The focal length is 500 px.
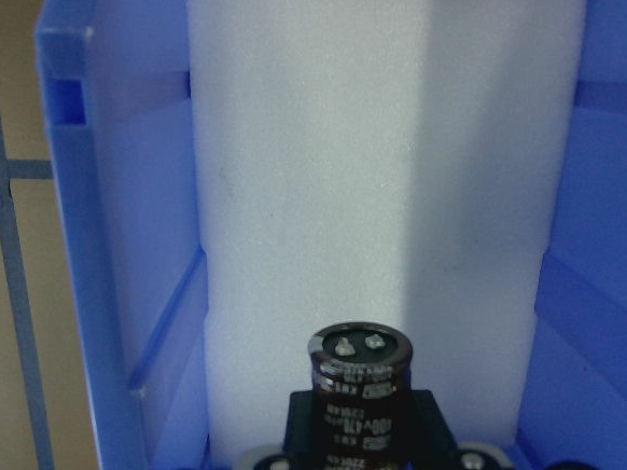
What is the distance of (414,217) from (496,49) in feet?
0.286

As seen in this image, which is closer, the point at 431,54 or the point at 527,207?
the point at 431,54

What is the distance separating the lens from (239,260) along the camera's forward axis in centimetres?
25.6

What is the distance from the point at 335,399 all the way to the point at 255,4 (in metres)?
0.173

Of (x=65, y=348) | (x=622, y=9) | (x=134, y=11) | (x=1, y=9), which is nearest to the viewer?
(x=134, y=11)

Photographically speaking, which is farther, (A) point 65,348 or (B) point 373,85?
(A) point 65,348

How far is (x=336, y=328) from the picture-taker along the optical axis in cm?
15.5

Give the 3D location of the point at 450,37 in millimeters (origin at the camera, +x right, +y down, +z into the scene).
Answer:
(63, -90, 226)

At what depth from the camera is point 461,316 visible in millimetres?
270

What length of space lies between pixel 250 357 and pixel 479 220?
0.143m

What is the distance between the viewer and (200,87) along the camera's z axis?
0.230 metres

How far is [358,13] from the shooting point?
222 millimetres

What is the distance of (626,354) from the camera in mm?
198

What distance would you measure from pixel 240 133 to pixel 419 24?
0.096 meters

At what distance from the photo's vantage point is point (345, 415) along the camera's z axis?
13.2cm

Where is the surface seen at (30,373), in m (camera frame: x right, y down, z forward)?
(-0.167, 0.082, 0.298)

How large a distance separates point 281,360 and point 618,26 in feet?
0.739

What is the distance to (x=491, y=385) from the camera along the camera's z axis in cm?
28.4

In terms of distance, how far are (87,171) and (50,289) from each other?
183mm

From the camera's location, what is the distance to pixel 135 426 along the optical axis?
0.518 feet

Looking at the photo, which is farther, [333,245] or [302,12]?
[333,245]

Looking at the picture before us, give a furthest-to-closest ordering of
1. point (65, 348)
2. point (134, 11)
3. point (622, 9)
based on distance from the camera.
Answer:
1. point (65, 348)
2. point (622, 9)
3. point (134, 11)

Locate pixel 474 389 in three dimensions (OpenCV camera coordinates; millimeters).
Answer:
(93, 89, 285)
